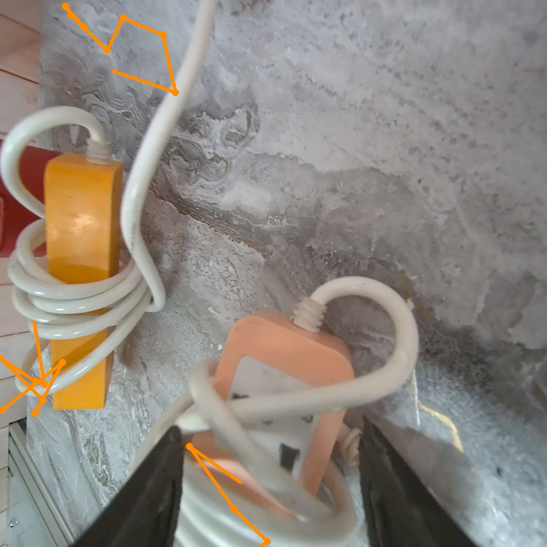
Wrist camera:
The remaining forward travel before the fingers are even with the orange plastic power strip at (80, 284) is 0.083 m.
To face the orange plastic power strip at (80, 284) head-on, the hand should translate 0.107 m left and 0.006 m up.
